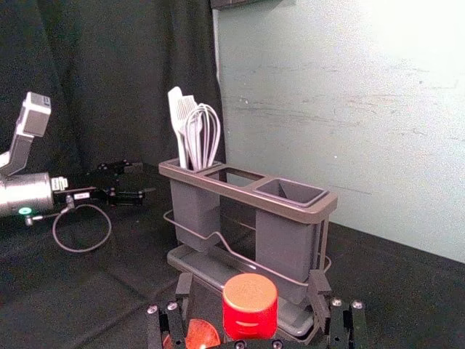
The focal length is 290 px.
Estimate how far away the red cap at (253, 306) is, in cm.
14.5
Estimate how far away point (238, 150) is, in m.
1.048
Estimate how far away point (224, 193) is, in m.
0.316
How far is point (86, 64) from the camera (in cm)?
78.7
